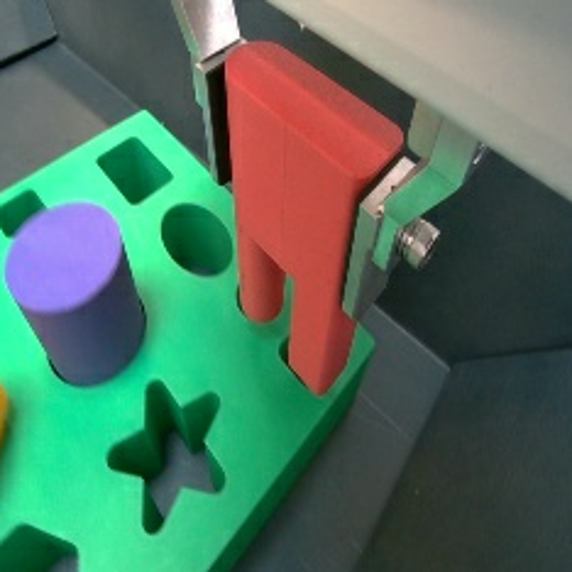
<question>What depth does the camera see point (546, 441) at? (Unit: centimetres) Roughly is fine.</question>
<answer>19 cm</answer>
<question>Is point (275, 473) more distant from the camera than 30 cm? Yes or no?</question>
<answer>No</answer>
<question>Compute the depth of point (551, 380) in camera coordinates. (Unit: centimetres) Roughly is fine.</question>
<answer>21 cm</answer>
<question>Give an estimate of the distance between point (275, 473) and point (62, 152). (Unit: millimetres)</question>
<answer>308 mm</answer>
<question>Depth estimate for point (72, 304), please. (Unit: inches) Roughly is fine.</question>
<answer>6 in</answer>
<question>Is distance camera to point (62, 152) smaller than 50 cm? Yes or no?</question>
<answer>Yes</answer>
